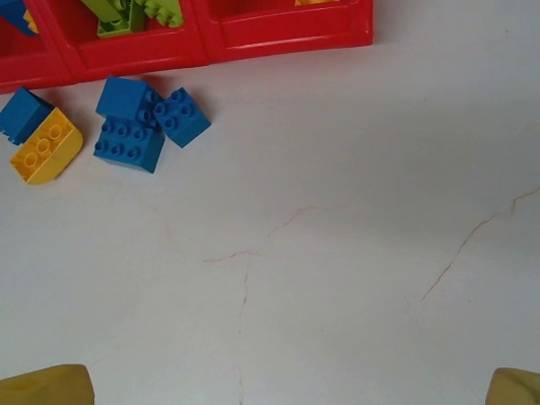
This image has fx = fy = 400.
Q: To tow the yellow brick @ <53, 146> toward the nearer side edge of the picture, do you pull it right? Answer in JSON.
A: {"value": "no"}
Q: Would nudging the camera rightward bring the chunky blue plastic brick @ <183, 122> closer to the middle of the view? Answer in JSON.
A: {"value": "no"}
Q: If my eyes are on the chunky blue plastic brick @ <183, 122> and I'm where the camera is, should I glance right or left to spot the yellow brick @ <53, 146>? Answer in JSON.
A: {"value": "left"}
